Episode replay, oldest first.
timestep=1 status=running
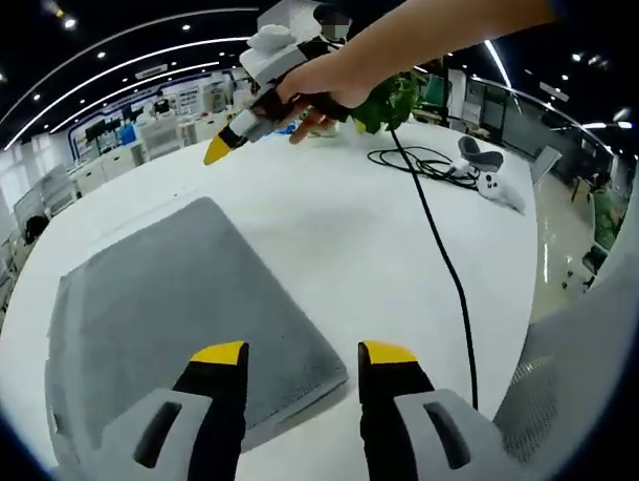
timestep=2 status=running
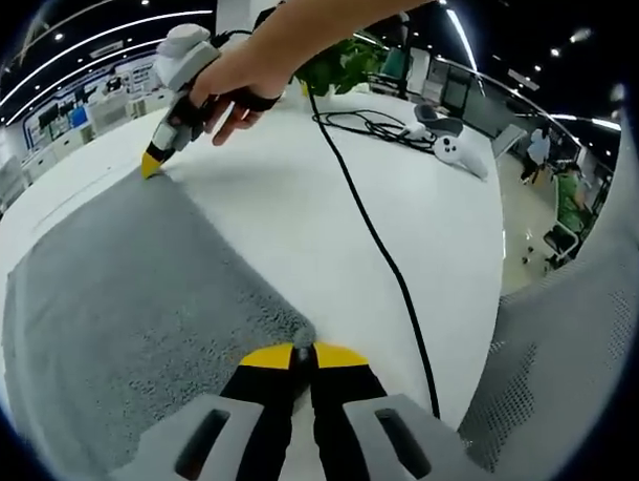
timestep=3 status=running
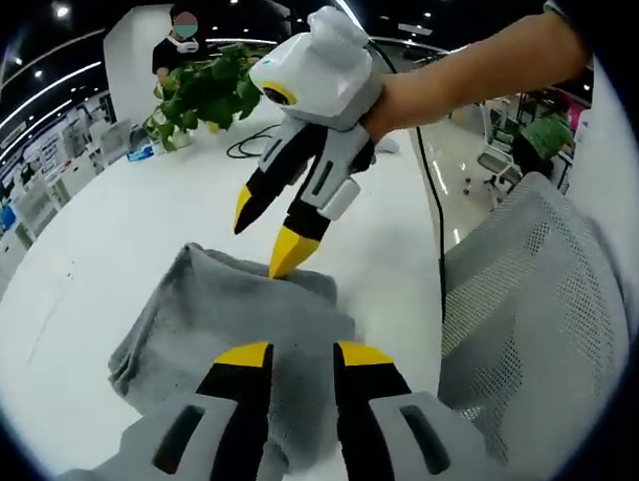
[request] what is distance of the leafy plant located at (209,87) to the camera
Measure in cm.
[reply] 41.2
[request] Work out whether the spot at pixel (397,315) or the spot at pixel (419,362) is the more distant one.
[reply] spot at pixel (397,315)
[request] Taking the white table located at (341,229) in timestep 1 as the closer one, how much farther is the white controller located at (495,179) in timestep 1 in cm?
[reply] 7.3
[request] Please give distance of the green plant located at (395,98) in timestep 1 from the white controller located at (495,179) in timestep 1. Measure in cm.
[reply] 33.0
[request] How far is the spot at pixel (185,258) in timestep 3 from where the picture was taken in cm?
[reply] 17.9
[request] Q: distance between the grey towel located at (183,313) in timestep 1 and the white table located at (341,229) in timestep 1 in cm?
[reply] 21.8
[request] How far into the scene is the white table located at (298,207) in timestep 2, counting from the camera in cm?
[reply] 22.3
